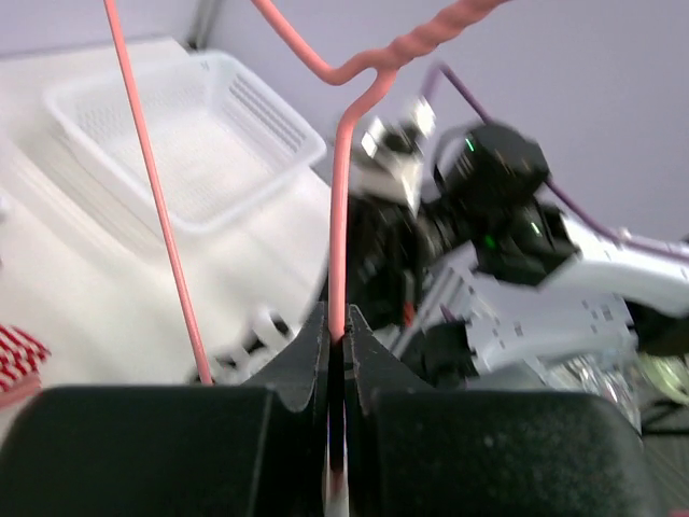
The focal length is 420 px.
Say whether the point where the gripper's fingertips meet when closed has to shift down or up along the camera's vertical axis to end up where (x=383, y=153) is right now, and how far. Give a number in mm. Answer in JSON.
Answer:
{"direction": "up", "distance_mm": 93}

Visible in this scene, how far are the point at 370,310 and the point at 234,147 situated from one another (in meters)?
0.554

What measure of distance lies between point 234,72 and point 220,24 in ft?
0.718

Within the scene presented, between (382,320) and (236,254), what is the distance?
1.230 feet

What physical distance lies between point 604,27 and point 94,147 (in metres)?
0.694

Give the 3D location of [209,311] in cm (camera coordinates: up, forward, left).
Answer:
(-6.7, 57.0, 18.6)

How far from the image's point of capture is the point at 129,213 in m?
0.588

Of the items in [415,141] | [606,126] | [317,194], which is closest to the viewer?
[415,141]

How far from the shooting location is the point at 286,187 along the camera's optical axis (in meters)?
0.785

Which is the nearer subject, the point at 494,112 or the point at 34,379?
the point at 34,379

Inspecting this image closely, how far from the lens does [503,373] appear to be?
0.814 m

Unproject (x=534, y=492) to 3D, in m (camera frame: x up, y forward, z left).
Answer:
(-0.017, 0.030, -0.014)

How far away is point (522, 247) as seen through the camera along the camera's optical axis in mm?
366

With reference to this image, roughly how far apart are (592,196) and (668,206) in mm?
105

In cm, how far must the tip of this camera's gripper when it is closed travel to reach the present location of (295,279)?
53.4

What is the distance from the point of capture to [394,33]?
0.722 m

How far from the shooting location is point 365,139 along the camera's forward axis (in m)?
0.279

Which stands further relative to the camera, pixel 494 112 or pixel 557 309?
pixel 494 112

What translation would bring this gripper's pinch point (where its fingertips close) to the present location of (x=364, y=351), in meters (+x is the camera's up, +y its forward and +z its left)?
(-0.002, -0.051, -0.006)

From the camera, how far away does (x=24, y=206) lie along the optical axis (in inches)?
20.47

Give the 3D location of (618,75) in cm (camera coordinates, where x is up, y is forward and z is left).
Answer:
(26.9, 59.9, -39.3)

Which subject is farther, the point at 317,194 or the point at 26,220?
the point at 317,194

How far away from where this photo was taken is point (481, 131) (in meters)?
0.322

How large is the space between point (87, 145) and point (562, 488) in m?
0.586

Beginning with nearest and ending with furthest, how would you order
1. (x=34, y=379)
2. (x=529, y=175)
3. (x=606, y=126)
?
(x=529, y=175), (x=34, y=379), (x=606, y=126)

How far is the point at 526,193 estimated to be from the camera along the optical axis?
0.335 meters

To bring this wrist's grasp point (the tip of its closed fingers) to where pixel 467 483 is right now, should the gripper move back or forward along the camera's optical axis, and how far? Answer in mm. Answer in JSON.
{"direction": "back", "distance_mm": 115}
